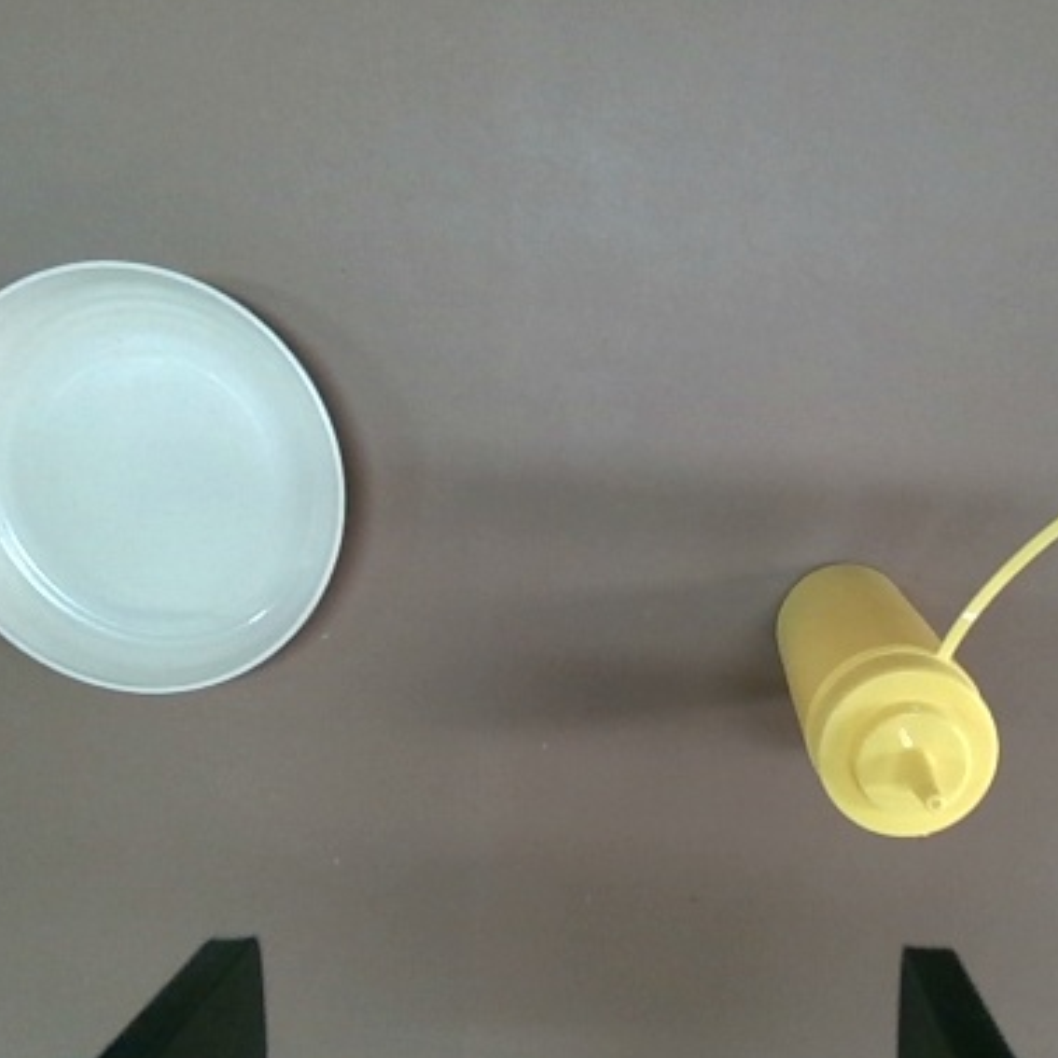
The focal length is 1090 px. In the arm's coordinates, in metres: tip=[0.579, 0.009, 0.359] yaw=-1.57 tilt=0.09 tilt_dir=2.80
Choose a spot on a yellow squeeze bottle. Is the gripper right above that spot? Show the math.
Yellow squeeze bottle: at (899, 729)
Going straight down, the gripper lands at: (652, 555)
Error right in the picture: about 0.086 m
Error up in the picture: about -0.029 m
Picture right, in the arm's axes = (cos(yaw), sin(yaw)) = (cos(-1.57), sin(-1.57)) = (0.001, -1.000)
Picture up, in the arm's axes = (-sin(yaw), cos(yaw)) = (1.000, 0.001)
Move = error right * picture right + error up * picture up = 0.086 * (0.001, -1.000) + (-0.029) * (1.000, 0.001) = (-0.029, -0.086) m
New position = tip + move = (0.579, 0.009) + (-0.029, -0.086) = (0.550, -0.077) m
Distance to move = sqrt((-0.029)^2 + (-0.086)^2) = 0.091 m
Lined up (within 0.02 m)? 0.091 >= 0.02, so no
